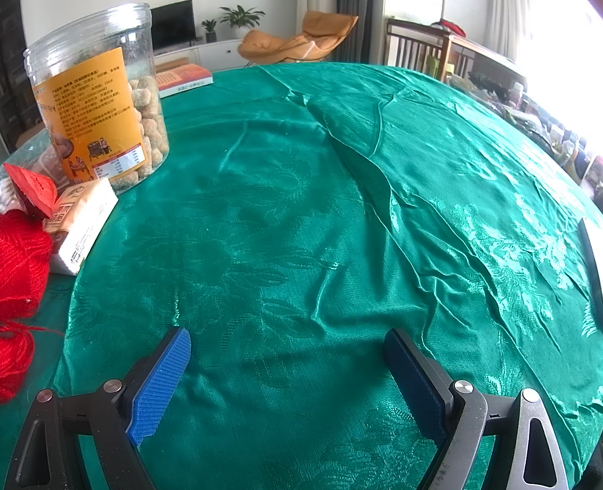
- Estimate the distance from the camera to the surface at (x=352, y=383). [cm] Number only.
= 8.8
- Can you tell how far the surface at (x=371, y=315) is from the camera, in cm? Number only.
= 10.6
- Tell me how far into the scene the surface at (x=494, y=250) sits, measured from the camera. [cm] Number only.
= 13.4
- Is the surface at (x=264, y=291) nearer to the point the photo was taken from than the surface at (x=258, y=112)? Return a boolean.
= true
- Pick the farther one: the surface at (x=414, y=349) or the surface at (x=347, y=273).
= surface at (x=347, y=273)
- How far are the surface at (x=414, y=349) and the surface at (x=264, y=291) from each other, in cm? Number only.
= 6.6
